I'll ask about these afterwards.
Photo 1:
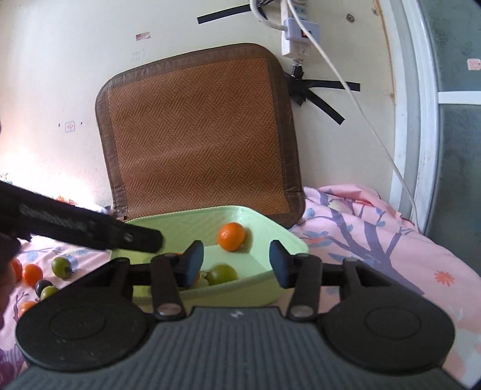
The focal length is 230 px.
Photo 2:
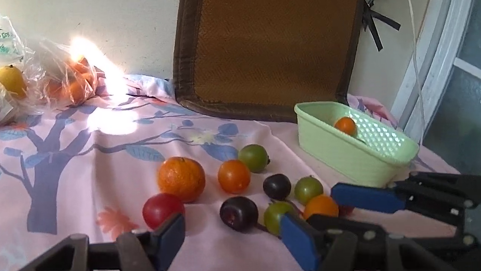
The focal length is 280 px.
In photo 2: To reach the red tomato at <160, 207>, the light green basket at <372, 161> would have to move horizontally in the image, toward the left.
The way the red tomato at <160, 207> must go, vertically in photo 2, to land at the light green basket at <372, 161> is up.
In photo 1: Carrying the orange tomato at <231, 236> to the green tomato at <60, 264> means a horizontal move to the left in the frame.
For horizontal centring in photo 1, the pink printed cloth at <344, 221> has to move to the left.
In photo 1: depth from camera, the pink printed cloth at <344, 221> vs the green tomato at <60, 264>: farther
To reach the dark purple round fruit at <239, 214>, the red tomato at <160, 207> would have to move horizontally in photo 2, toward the right.
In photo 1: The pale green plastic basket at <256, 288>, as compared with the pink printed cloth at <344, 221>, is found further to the left in the image.
